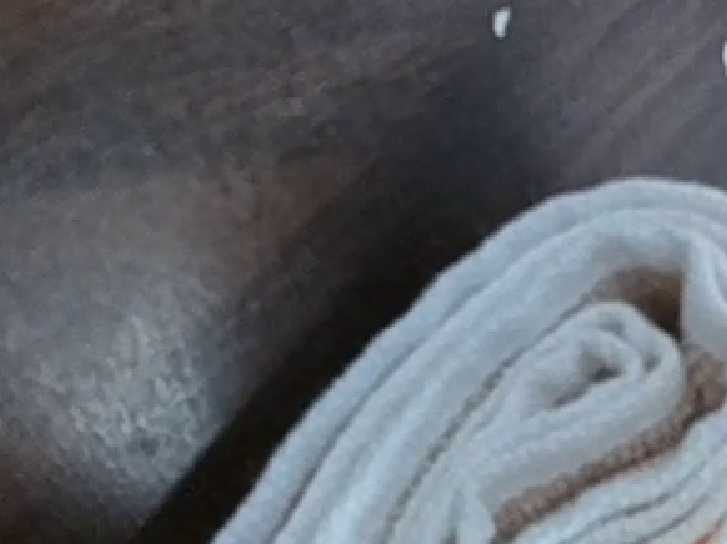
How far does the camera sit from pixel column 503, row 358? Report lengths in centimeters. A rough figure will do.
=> 8 cm
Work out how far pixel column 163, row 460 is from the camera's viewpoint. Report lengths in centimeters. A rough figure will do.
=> 7 cm
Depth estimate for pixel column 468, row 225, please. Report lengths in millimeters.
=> 98 mm
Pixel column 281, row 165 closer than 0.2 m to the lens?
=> yep
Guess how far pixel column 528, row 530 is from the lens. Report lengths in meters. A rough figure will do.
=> 0.08 m
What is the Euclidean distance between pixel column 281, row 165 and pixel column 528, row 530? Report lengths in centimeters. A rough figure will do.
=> 4 cm
